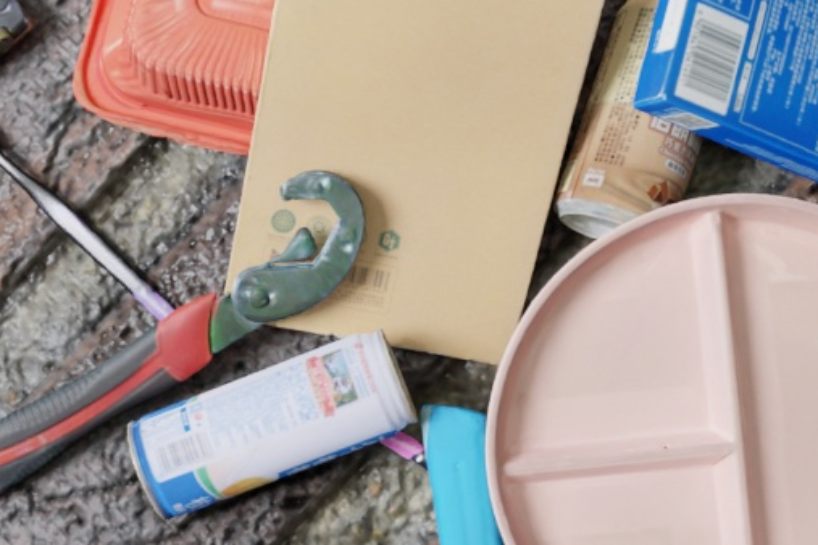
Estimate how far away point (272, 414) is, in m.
0.70
